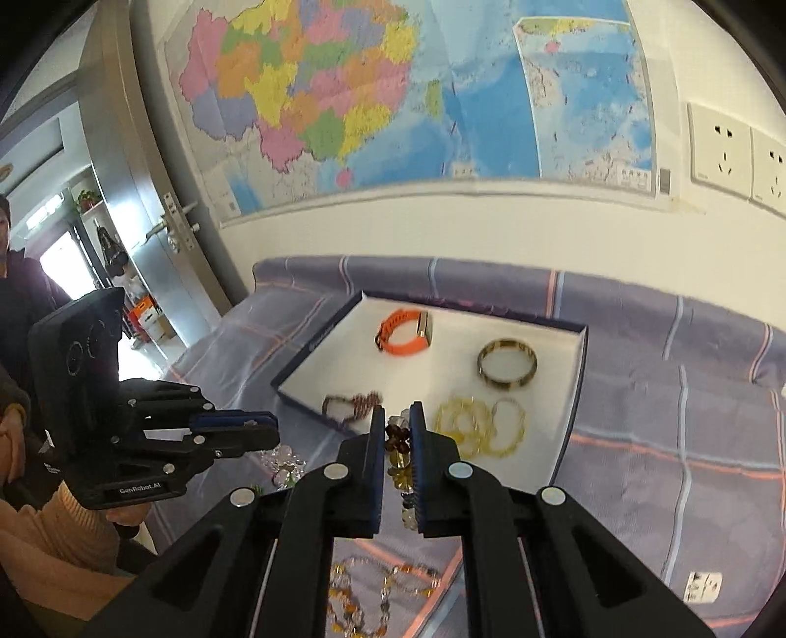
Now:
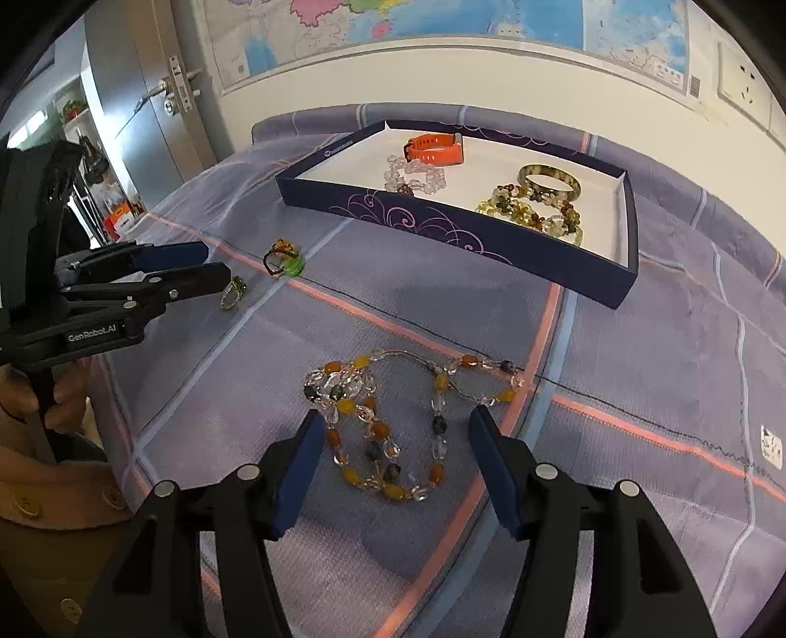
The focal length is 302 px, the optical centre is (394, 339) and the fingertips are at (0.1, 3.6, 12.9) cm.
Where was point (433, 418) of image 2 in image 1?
[381, 603]
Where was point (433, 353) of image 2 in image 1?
[386, 561]
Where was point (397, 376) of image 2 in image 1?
[364, 574]
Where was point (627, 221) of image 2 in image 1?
[572, 409]
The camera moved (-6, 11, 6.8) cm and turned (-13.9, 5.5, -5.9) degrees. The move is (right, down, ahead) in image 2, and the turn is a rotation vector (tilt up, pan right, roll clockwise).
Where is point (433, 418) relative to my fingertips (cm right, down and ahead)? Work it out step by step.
In image 1: (381, 603)
Lens distortion: too large to triangulate
Depth ≈ 12.6 cm
Right of the camera = (x - centre x) · depth / focal length = (433 - 394) · 12.6 / 302 = 1.6 cm
Down from the camera = (y - centre y) · depth / focal length = (418 - 339) · 12.6 / 302 = 3.3 cm
From the fingertips = (right, down, depth) - fingertips = (1.6, 3.3, 12.6) - (0.1, 3.6, 12.9) = (1.5, -0.3, -0.3) cm
Would closing now pinch that exact spot? yes
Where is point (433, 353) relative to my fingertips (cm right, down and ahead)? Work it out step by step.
In image 1: (386, 561)
Lens distortion: too large to triangulate
Depth ≈ 14.5 cm
Right of the camera = (x - centre x) · depth / focal length = (433 - 394) · 14.5 / 302 = 1.9 cm
Down from the camera = (y - centre y) · depth / focal length = (353 - 339) · 14.5 / 302 = 0.7 cm
From the fingertips = (right, down, depth) - fingertips = (1.9, 0.7, 14.5) - (0.1, 3.6, 12.9) = (1.8, -2.9, 1.6) cm
Would closing now pinch that exact spot? no
